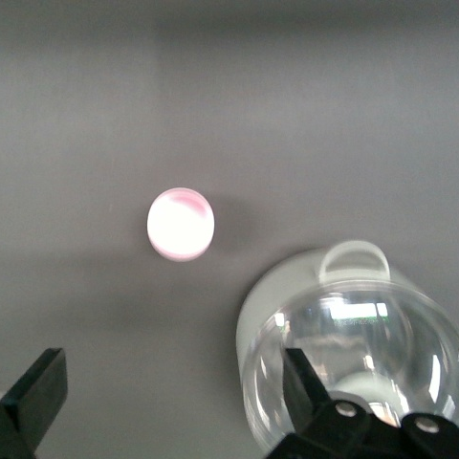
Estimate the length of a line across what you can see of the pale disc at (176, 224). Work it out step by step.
Actual span ≈ 8.4 cm
Opposite edges: (146, 224), (214, 224)
Apparent span = 214 - 146 = 68 px
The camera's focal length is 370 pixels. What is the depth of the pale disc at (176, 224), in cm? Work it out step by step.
Depth = focal length * actual span / apparent span = 370 * 8.4 / 68 = 45.7 cm
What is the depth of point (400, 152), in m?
0.46
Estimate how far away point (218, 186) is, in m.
0.49
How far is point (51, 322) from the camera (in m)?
0.55
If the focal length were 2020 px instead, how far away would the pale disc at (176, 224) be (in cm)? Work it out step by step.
Depth = focal length * actual span / apparent span = 2020 * 8.4 / 68 = 249.5 cm
